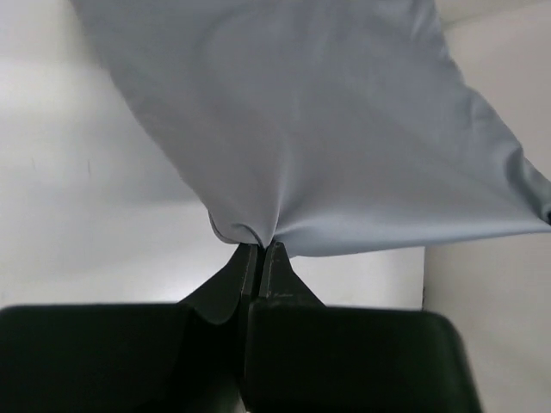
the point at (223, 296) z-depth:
8.5 cm
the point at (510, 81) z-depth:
72.0 cm
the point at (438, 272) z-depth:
88.1 cm
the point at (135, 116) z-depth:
33.2 cm
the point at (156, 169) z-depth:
36.4 cm
